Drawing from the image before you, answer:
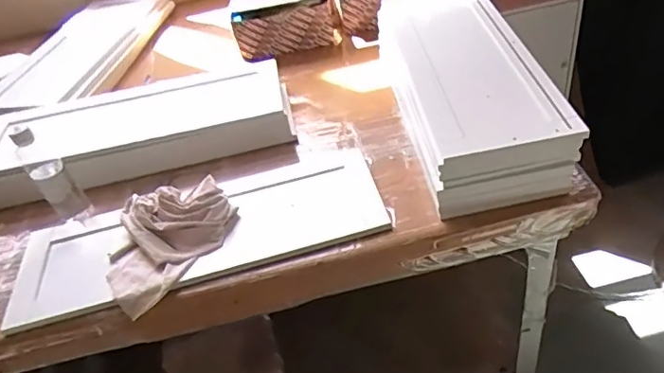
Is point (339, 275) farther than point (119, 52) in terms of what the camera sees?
No

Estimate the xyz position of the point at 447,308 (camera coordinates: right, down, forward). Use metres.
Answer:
(0.358, 0.376, 1.592)

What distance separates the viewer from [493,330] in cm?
155.5

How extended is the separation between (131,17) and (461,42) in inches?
38.63

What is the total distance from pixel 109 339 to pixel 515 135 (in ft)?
2.257

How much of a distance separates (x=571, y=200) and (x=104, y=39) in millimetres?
1303

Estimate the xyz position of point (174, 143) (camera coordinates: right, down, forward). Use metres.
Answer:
(-0.299, -0.081, 1.070)

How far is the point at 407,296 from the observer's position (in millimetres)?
1611

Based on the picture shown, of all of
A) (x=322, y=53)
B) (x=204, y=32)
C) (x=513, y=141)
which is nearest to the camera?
(x=513, y=141)

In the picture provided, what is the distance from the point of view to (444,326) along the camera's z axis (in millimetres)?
1599

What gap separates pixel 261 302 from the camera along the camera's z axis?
33.43 inches

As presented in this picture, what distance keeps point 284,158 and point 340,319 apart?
687 millimetres

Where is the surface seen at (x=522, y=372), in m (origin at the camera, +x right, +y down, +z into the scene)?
(0.454, 0.443, 1.202)

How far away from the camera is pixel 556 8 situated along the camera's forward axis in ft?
5.520

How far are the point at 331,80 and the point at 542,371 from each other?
95.8 cm

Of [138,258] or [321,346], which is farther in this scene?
[321,346]

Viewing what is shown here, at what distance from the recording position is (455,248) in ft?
2.817

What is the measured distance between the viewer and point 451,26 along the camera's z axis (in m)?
1.080

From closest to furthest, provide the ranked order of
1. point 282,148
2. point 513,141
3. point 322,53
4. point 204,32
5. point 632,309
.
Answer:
point 513,141 < point 282,148 < point 322,53 < point 632,309 < point 204,32

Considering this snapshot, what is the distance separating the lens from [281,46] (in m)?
1.400

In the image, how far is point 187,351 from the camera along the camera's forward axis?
4.573 feet

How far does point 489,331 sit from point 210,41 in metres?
1.283

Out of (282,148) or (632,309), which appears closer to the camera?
(282,148)
